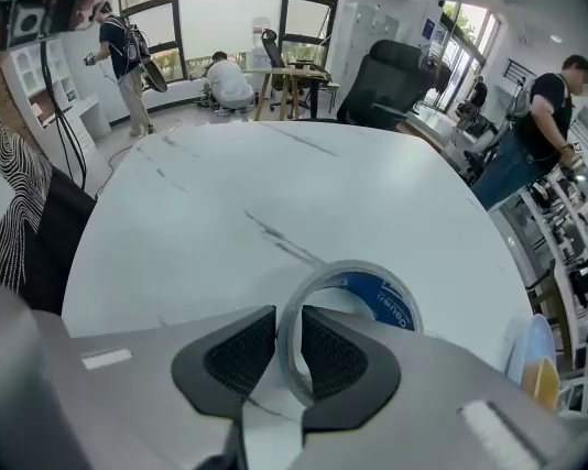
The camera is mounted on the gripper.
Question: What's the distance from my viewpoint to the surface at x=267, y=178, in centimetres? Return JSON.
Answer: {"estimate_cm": 19.2}

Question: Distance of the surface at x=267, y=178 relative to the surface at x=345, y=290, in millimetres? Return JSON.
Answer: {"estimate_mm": 149}

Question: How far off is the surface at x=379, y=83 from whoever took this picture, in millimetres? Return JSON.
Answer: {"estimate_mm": 734}

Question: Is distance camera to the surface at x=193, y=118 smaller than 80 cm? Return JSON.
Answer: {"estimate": false}

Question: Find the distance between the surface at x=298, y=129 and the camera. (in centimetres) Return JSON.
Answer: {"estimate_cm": 26.6}

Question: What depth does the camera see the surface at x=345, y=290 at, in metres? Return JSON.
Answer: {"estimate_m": 0.130}

